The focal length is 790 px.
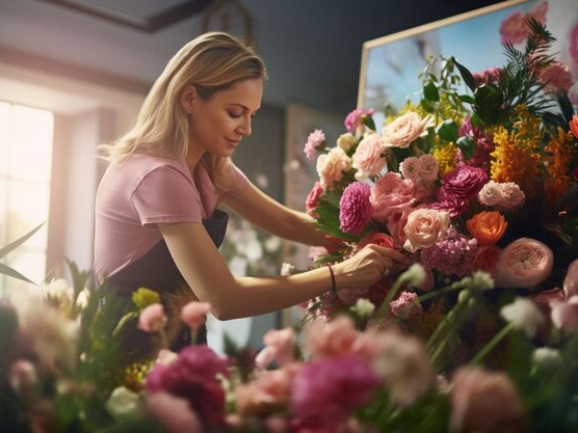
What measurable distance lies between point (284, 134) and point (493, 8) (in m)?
2.86

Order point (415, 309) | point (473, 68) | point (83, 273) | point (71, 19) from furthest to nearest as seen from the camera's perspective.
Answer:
1. point (71, 19)
2. point (473, 68)
3. point (415, 309)
4. point (83, 273)

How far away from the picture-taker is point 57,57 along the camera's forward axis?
360 centimetres

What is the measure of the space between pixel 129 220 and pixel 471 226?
0.54 meters

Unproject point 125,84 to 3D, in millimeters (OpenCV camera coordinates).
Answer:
(-809, -652, 3903)

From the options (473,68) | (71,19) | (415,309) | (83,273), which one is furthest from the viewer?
(71,19)

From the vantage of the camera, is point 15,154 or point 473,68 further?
point 15,154

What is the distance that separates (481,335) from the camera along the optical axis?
3.55 feet

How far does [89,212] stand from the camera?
3.84 metres

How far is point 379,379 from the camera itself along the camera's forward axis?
0.43 meters

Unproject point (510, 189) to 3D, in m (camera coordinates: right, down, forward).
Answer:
(0.31, -0.04, 1.11)

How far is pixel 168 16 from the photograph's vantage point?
12.0 feet

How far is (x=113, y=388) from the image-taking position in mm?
663

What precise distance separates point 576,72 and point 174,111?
764 mm

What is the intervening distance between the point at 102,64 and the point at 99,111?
23 cm

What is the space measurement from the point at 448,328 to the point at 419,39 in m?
1.20

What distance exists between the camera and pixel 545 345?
112 centimetres

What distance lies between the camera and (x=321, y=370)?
0.44 meters

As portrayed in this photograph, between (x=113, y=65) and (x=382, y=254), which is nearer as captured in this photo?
(x=382, y=254)

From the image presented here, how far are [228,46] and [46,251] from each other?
2.79 meters

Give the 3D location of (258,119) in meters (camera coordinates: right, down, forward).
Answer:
(-0.17, -0.54, 4.41)

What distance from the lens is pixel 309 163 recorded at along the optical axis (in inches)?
177

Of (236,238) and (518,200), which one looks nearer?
(518,200)
